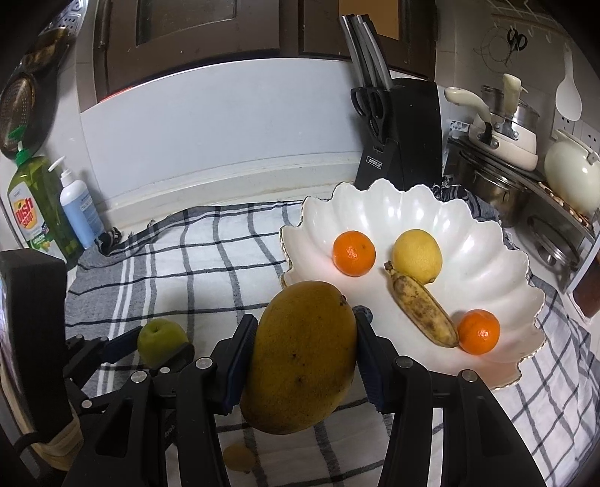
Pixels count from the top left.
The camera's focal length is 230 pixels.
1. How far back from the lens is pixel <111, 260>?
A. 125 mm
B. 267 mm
B
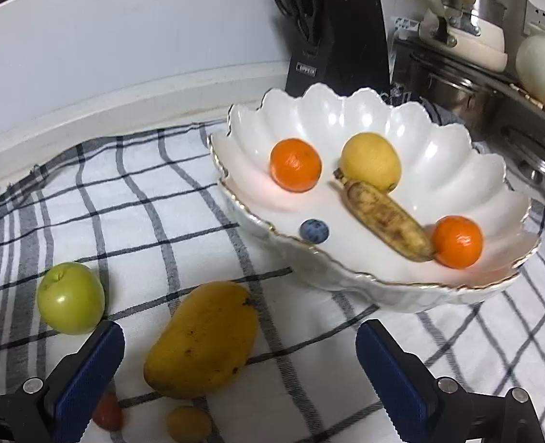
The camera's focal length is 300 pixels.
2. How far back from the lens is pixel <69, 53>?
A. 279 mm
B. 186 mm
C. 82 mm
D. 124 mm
A
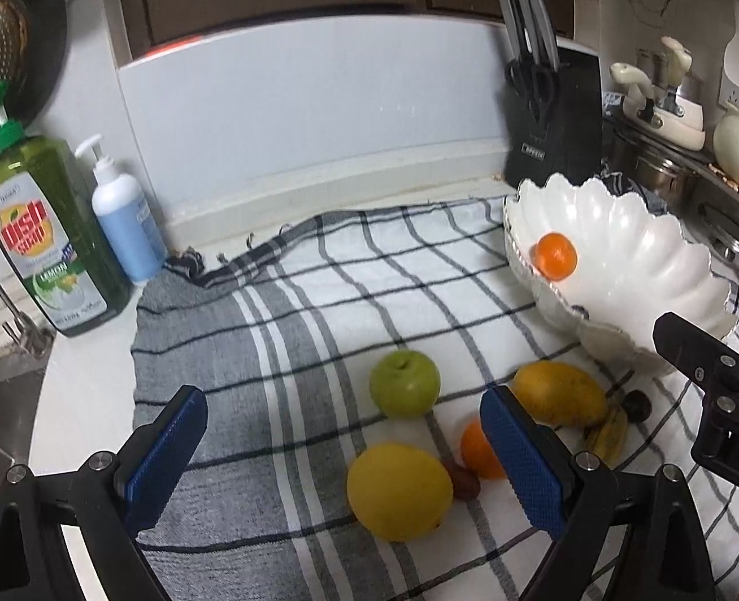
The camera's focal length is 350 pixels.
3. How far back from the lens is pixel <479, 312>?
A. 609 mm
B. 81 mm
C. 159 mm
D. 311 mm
D
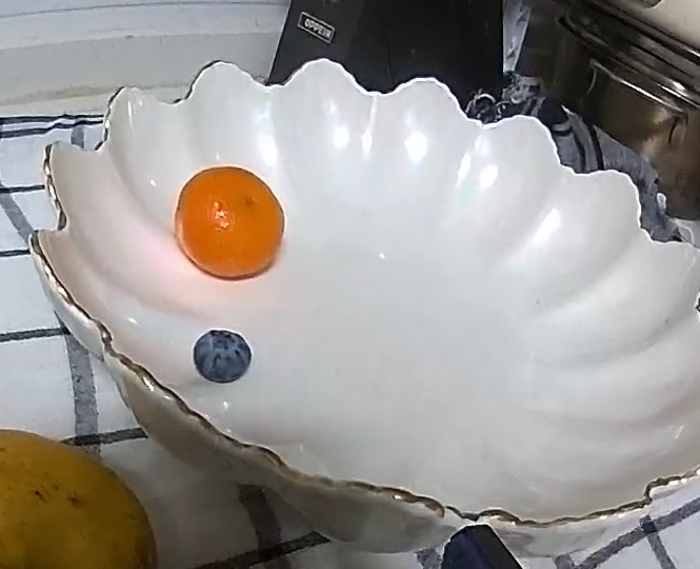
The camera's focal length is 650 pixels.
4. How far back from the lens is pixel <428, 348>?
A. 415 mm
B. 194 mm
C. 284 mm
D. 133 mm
C
